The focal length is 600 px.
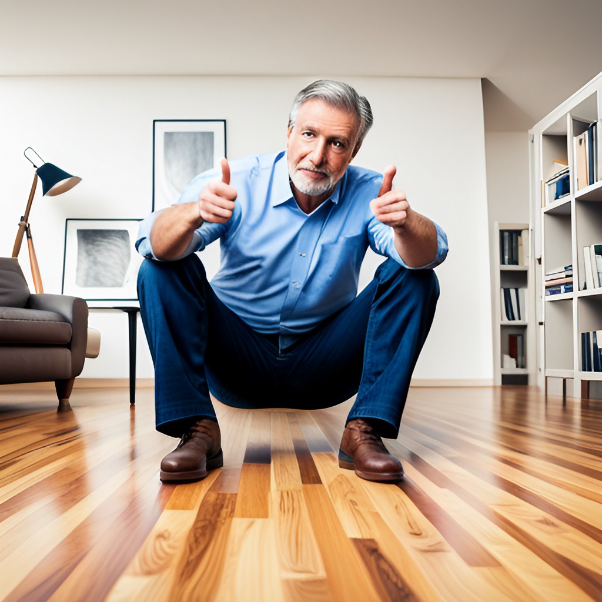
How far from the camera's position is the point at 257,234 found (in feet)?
4.96

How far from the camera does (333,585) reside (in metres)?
0.63

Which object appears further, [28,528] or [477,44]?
[477,44]

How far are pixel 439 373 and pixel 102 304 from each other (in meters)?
3.04

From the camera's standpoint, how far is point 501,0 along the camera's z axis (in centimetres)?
438

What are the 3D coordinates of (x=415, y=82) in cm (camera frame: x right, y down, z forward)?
(106, -203, 558)

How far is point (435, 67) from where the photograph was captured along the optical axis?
539cm

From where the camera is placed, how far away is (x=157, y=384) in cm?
123

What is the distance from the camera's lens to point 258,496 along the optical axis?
1.05 meters

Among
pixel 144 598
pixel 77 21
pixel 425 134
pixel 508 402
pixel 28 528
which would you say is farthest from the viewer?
pixel 425 134

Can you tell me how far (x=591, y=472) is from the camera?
4.30 feet

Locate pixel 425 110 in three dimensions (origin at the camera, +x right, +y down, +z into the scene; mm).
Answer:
(1153, -1760, 5555)

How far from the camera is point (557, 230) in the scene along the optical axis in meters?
4.52

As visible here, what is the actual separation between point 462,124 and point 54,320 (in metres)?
4.10

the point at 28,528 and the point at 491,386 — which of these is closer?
the point at 28,528

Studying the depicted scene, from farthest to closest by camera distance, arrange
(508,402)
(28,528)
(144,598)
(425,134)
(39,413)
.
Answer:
(425,134) → (508,402) → (39,413) → (28,528) → (144,598)

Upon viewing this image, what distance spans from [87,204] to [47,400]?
219cm

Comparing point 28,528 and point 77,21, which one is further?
point 77,21

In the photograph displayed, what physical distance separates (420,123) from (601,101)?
1.98 m

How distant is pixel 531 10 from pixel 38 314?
4.05 metres

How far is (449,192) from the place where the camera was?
549cm

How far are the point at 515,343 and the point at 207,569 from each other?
596cm

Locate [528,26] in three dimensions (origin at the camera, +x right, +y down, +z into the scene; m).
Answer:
(1.78, -2.15, 4.71)
